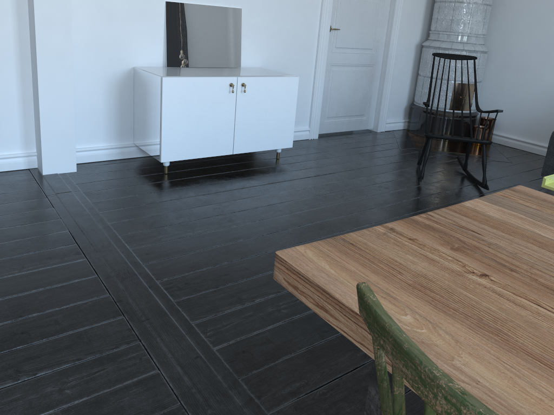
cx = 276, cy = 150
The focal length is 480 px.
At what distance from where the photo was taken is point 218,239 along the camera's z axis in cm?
260

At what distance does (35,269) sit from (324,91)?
3456mm

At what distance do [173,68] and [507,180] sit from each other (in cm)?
528

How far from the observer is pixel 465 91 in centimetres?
527

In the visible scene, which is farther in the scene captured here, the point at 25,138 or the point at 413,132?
the point at 413,132

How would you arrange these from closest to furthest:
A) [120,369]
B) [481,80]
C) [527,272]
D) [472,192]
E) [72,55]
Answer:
[527,272]
[120,369]
[72,55]
[472,192]
[481,80]

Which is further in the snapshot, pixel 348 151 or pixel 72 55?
pixel 348 151

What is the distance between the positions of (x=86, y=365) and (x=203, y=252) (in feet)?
2.92

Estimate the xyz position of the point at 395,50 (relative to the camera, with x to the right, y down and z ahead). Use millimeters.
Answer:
(1331, -1130, 5364)

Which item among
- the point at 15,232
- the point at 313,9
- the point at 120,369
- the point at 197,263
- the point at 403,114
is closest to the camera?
the point at 120,369

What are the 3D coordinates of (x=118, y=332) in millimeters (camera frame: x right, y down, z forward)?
(-596, 684, 1796)

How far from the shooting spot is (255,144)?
387 cm

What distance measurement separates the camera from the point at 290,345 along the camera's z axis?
1804 mm

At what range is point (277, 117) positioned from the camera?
3.94 m

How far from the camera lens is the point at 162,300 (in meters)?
2.01

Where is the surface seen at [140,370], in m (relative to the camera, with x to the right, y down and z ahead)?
(-0.46, 0.75, 1.62)

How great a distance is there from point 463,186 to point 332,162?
1089mm

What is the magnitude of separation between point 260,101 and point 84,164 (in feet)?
4.68

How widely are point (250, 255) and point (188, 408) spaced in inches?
40.0

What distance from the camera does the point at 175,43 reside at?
3796 mm

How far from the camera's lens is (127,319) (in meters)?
1.87

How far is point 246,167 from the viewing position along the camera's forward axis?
3.86m

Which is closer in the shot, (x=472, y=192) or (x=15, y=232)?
(x=15, y=232)
